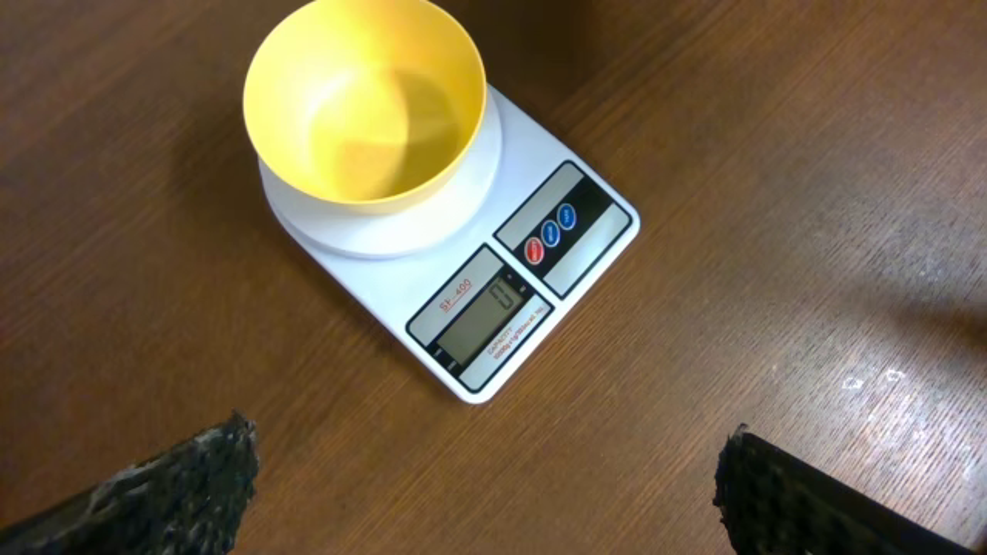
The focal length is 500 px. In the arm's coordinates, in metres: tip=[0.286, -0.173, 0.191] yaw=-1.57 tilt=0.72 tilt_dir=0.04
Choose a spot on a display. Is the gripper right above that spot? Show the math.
Display: pixel (498, 301)
Spot straight below the gripper: (501, 428)
Error right in the picture: about -0.002 m
Error up in the picture: about 0.071 m
Picture right, in the arm's axes = (cos(yaw), sin(yaw)) = (cos(-1.57), sin(-1.57)) = (0.001, -1.000)
Picture up, in the arm's axes = (-sin(yaw), cos(yaw)) = (1.000, 0.001)
Move = error right * picture right + error up * picture up = -0.002 * (0.001, -1.000) + 0.071 * (1.000, 0.001) = (0.071, 0.002) m
Goal = tip + move = (0.286, -0.173) + (0.071, 0.002) = (0.357, -0.171) m
Length of the move = sqrt(0.071^2 + 0.002^2) = 0.071 m
Lined up (within 0.02 m)? 0.071 >= 0.02, so no
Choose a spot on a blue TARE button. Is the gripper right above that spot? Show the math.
Blue TARE button: pixel (566, 213)
Spot straight below the gripper: (501, 428)
Error right in the picture: about 0.038 m
Error up in the picture: about 0.125 m
Picture right, in the arm's axes = (cos(yaw), sin(yaw)) = (cos(-1.57), sin(-1.57)) = (0.001, -1.000)
Picture up, in the arm's axes = (-sin(yaw), cos(yaw)) = (1.000, 0.001)
Move = error right * picture right + error up * picture up = 0.038 * (0.001, -1.000) + 0.125 * (1.000, 0.001) = (0.125, -0.038) m
Goal = tip + move = (0.286, -0.173) + (0.125, -0.038) = (0.411, -0.211) m
Length of the move = sqrt(0.125^2 + (-0.038)^2) = 0.131 m
Lined up (within 0.02 m)? 0.131 >= 0.02, so no
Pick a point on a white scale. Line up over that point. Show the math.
White scale: pixel (471, 269)
Spot straight below the gripper: (501, 428)
Error right in the picture: about -0.018 m
Error up in the picture: about 0.089 m
Picture right, in the arm's axes = (cos(yaw), sin(yaw)) = (cos(-1.57), sin(-1.57)) = (0.001, -1.000)
Picture up, in the arm's axes = (-sin(yaw), cos(yaw)) = (1.000, 0.001)
Move = error right * picture right + error up * picture up = -0.018 * (0.001, -1.000) + 0.089 * (1.000, 0.001) = (0.089, 0.018) m
Goal = tip + move = (0.286, -0.173) + (0.089, 0.018) = (0.375, -0.155) m
Length of the move = sqrt(0.089^2 + 0.018^2) = 0.091 m
Lined up before moving (within 0.02 m)? 0.091 >= 0.02, so no
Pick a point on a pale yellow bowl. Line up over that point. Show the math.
Pale yellow bowl: pixel (364, 90)
Spot straight below the gripper: (501, 428)
Error right in the picture: about -0.082 m
Error up in the picture: about 0.192 m
Picture right, in the arm's axes = (cos(yaw), sin(yaw)) = (cos(-1.57), sin(-1.57)) = (0.001, -1.000)
Picture up, in the arm's axes = (-sin(yaw), cos(yaw)) = (1.000, 0.001)
Move = error right * picture right + error up * picture up = -0.082 * (0.001, -1.000) + 0.192 * (1.000, 0.001) = (0.192, 0.082) m
Goal = tip + move = (0.286, -0.173) + (0.192, 0.082) = (0.478, -0.091) m
Length of the move = sqrt(0.192^2 + 0.082^2) = 0.209 m
Lined up before moving (within 0.02 m)? 0.209 >= 0.02, so no
